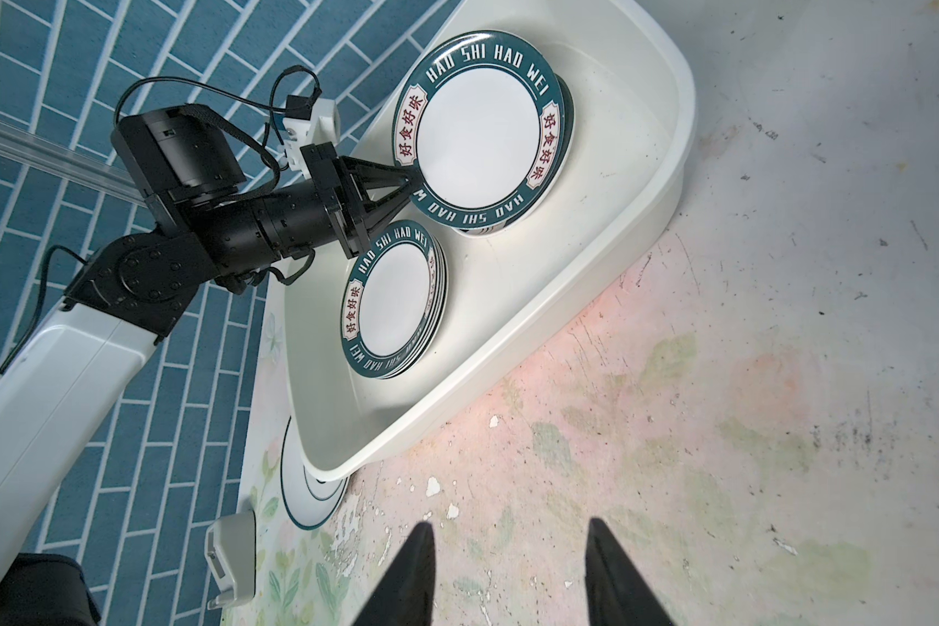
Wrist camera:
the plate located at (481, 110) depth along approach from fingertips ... 36.2 centimetres
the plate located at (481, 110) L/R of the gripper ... Left
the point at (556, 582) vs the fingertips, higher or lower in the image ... Lower
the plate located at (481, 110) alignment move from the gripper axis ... 1.6 centimetres left; 10.0 centimetres up
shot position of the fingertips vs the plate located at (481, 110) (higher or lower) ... Lower
